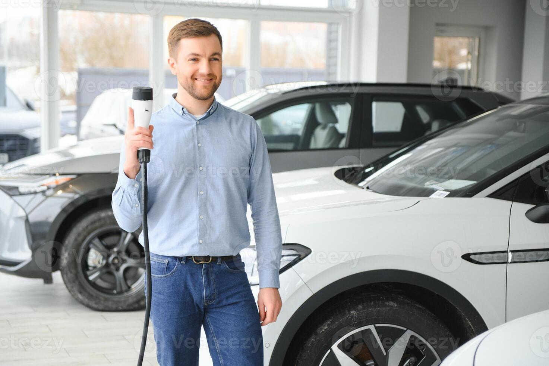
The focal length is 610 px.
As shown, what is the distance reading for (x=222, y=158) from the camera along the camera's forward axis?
201cm

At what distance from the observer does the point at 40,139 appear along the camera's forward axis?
28.9 ft

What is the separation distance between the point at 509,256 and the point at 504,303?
8.0 inches

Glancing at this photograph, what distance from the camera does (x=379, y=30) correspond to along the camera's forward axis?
953 cm

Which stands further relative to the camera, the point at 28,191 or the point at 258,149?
the point at 28,191

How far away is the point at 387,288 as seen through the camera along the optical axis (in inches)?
103

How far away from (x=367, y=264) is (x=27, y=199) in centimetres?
301

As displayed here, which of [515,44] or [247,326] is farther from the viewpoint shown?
[515,44]

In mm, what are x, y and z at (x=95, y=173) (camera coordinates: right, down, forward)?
(-1359, -72, 4613)

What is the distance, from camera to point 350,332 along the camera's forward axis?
2.52m

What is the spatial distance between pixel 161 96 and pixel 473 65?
19.1 ft

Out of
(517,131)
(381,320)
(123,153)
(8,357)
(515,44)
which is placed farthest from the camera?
(515,44)

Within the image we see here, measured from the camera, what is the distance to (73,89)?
28.9 feet

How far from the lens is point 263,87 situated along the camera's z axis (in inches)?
227

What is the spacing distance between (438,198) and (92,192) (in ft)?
9.10

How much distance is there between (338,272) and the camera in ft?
8.20

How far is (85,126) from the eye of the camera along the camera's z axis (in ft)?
29.2

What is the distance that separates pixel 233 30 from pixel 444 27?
3.84m

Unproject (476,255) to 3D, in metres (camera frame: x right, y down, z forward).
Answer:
(0.84, 0.30, 2.54)

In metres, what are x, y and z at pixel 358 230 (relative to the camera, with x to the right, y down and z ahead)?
(0.35, 0.20, 2.55)

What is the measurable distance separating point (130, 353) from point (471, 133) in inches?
98.0

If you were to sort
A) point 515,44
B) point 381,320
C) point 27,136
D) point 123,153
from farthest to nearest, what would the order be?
1. point 515,44
2. point 27,136
3. point 381,320
4. point 123,153

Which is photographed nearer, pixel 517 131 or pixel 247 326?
pixel 247 326
